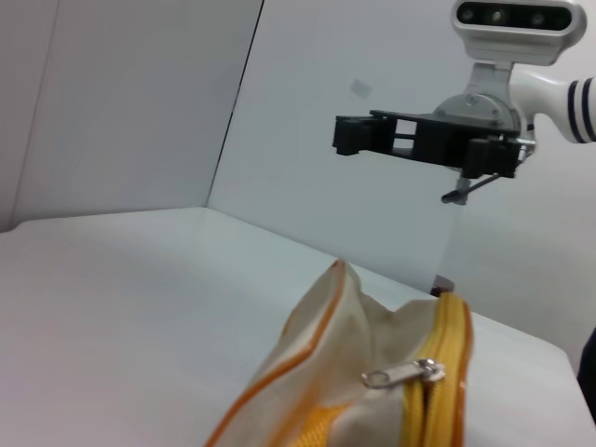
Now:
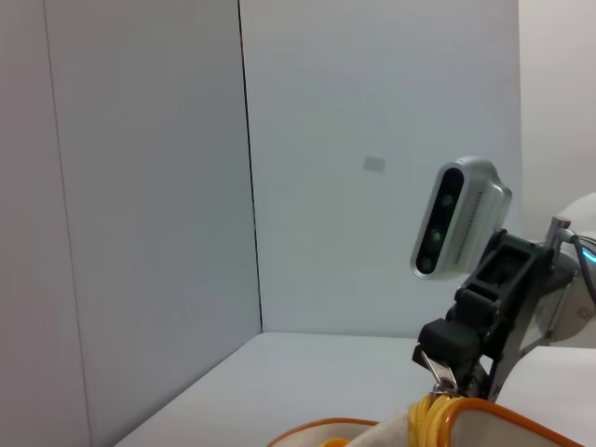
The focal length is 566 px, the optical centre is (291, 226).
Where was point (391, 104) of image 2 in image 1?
[397, 39]
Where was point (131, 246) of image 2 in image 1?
[110, 58]
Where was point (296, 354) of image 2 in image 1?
[226, 230]
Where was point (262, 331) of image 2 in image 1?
[205, 205]
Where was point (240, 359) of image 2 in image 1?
[175, 215]
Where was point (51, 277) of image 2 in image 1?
[27, 42]
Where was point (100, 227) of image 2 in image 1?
[87, 23]
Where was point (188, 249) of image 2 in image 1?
[162, 92]
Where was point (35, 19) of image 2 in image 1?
out of view
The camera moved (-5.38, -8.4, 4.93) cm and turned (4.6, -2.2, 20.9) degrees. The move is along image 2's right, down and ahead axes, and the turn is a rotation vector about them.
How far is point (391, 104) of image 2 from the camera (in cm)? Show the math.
Same point in image 1: (397, 39)
Lens distortion: small
With the camera's turn undone = (397, 39) rotated by (-4.6, 2.2, -20.9) degrees = (352, 58)
Parallax in y = 58 - 104 = -46 px
Pixels from centre = 58 - 226 = -168 px
Depth = (focal length · move down - pixels from centre · move ahead) / parallax = (566 · (-8.4) - (-168) · 4.93) / (-46) = (-4754.4 - (-828.24)) / (-46) = -3926.16 / (-46) = 85.4 cm
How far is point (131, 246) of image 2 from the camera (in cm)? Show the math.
Same point in image 1: (110, 58)
Lens distortion: small
With the camera's turn undone = (110, 58) rotated by (-4.6, 2.2, -20.9) degrees = (97, 176)
Parallax in y = 176 - 246 = -70 px
Pixels from centre = 176 - 226 = -50 px
Depth = (focal length · move down - pixels from centre · move ahead) / parallax = (566 · (-8.4) - (-50) · 4.93) / (-70) = (-4754.4 - (-246.5)) / (-70) = -4507.9 / (-70) = 64.4 cm
